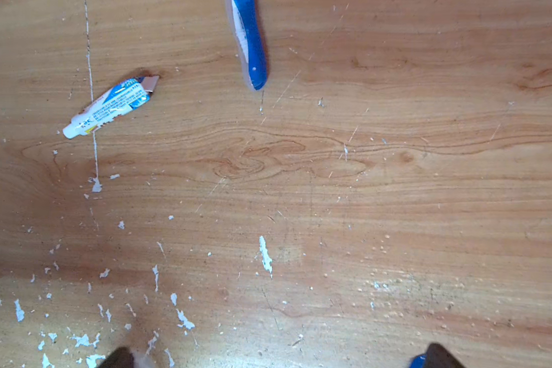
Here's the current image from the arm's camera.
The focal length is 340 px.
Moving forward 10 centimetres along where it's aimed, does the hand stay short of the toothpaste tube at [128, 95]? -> Yes.
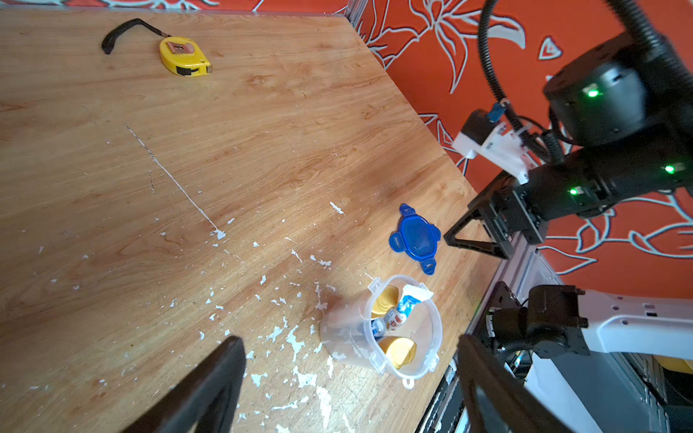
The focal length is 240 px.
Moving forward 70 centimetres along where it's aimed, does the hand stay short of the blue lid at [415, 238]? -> No.
